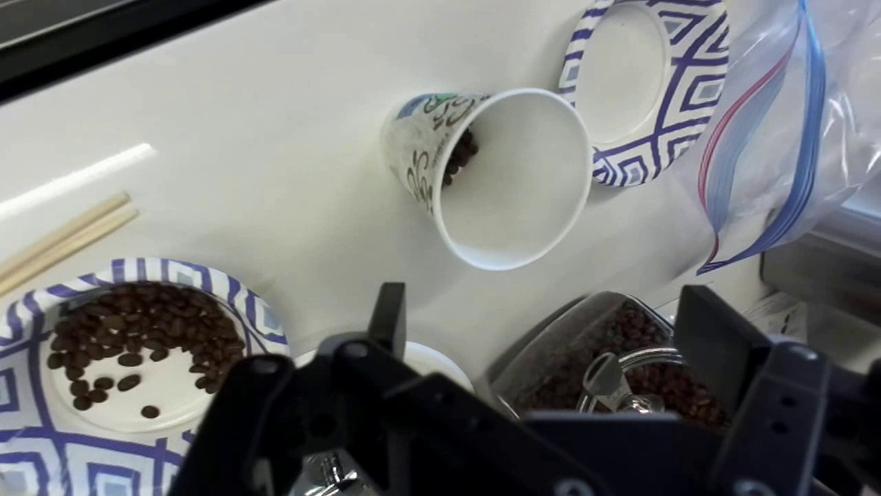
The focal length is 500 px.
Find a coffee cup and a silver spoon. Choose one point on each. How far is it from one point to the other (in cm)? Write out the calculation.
Coffee cup: at (515, 187), depth ≈ 29.5 cm
Silver spoon: at (608, 380), depth ≈ 32.9 cm
Gap in the image plane ≈ 13.8 cm
Depth gap = 32.9 − 29.5 = 3.4 cm
Distance = √(gap in the image plane² + depth gap²) = √(13.8² + 3.4²) = 14.2 cm
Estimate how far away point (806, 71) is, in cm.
36.8
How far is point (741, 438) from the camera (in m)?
0.079
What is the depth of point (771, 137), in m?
0.372
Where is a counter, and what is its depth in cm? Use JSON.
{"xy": [241, 151], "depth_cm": 28.7}
